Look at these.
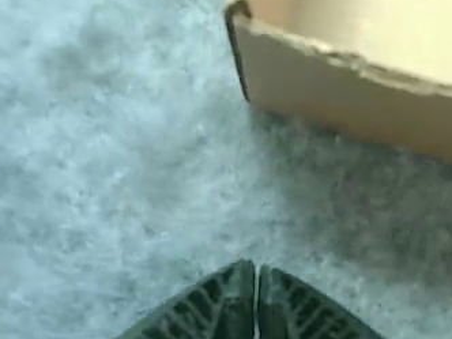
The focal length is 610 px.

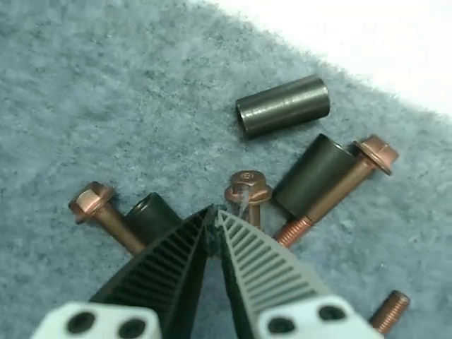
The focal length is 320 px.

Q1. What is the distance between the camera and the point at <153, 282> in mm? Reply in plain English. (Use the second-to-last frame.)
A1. I'd estimate 147 mm.

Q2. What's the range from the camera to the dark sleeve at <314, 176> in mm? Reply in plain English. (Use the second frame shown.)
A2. Around 136 mm.

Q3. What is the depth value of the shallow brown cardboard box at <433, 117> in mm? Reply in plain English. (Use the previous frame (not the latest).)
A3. Its depth is about 117 mm.

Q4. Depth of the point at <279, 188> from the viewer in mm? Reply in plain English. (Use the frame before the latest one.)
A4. Roughly 150 mm from the viewpoint.

